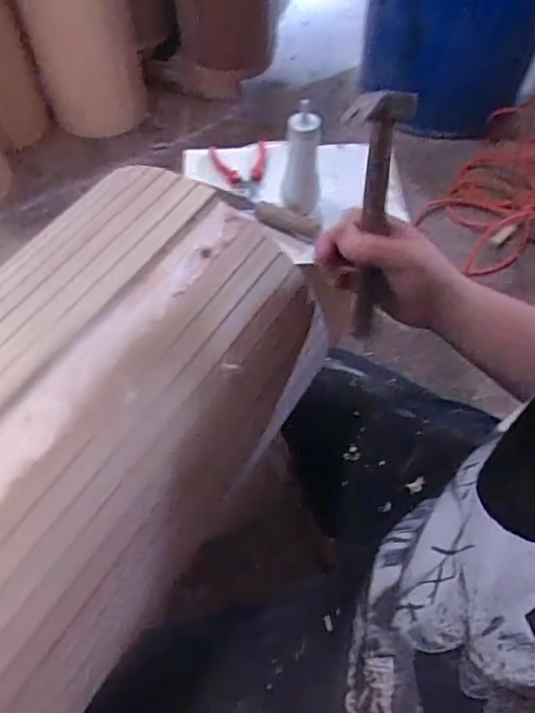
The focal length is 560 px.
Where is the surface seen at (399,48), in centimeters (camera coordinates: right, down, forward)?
(33.1, -77.0, 141.1)

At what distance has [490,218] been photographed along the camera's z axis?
62.63 inches

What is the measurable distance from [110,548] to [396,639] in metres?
0.230

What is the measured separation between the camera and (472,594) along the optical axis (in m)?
0.273

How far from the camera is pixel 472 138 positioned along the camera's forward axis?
5.766 ft

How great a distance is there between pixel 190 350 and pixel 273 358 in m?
0.094

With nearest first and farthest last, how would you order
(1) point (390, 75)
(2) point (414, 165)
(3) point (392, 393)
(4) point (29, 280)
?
(4) point (29, 280) → (3) point (392, 393) → (1) point (390, 75) → (2) point (414, 165)

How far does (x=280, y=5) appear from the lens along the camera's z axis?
2.006 metres

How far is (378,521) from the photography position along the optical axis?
561 millimetres

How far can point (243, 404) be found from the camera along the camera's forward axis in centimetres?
51.4

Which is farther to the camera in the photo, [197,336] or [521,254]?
[521,254]

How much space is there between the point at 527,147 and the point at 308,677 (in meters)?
1.745

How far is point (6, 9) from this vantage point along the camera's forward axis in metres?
1.484

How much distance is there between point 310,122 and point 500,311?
1.569ft

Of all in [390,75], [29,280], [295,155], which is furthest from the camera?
[390,75]

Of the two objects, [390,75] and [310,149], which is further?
[390,75]

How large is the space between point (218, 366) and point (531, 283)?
4.380 feet

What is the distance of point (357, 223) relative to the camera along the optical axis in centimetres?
49.0

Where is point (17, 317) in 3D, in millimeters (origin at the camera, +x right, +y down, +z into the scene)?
(-197, -31, 444)

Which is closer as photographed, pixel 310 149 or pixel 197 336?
pixel 197 336

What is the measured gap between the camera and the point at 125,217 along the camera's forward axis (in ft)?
1.642

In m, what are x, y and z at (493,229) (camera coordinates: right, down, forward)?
(0.624, -0.350, 1.557)

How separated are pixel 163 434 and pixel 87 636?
16.0cm
